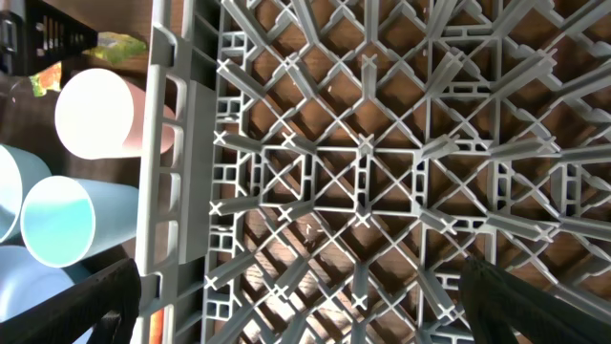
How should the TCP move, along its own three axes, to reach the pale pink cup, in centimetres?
Left by 17.1 centimeters, up by 1.6 centimeters and forward by 18.6 centimeters.
